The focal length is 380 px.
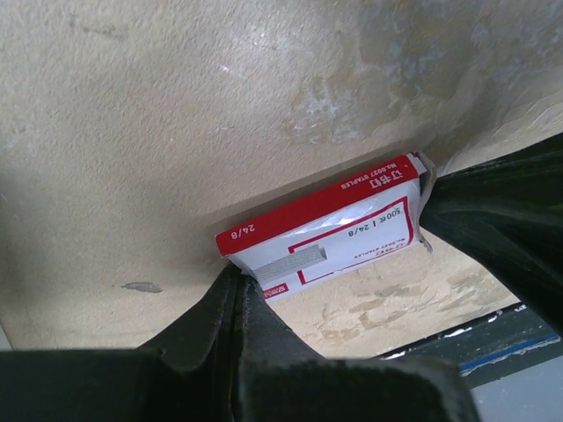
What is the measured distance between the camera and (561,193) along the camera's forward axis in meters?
0.082

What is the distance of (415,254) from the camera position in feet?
0.580

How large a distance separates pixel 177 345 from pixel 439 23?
105mm

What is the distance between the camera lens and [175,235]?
0.127 metres

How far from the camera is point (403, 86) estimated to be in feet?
0.375

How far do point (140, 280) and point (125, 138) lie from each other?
0.059 meters

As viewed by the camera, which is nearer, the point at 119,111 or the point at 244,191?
the point at 119,111

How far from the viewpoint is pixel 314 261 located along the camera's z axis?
0.435 feet

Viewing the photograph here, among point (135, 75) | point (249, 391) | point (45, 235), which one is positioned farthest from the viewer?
point (45, 235)

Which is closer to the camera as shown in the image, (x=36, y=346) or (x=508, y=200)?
(x=508, y=200)

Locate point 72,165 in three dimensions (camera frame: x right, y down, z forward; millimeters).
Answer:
(-57, -12, 100)

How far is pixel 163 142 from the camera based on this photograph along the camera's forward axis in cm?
10.3

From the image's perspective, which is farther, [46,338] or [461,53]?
[46,338]

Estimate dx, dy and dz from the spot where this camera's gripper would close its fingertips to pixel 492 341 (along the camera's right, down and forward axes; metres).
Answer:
(0.163, 0.066, 0.122)

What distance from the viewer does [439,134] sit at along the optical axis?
0.431ft

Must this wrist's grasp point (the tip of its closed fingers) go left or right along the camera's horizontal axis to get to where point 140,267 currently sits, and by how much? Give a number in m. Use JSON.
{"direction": "left", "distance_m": 0.034}

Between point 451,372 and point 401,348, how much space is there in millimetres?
231

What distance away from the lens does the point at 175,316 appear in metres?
0.157

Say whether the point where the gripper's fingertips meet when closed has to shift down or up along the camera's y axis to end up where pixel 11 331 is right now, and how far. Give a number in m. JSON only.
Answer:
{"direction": "down", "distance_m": 0.020}

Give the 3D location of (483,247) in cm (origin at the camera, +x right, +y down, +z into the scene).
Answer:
(6.2, 1.1, 12.0)

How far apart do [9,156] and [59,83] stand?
2.5 cm

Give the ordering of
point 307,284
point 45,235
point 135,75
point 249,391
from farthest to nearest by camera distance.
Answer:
point 307,284 > point 45,235 > point 135,75 > point 249,391

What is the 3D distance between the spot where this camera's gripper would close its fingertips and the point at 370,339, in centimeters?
11.5

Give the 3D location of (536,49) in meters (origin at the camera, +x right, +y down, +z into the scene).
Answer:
(0.078, -0.049, 0.120)

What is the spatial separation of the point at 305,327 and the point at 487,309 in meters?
0.127

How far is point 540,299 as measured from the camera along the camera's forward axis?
0.111 metres
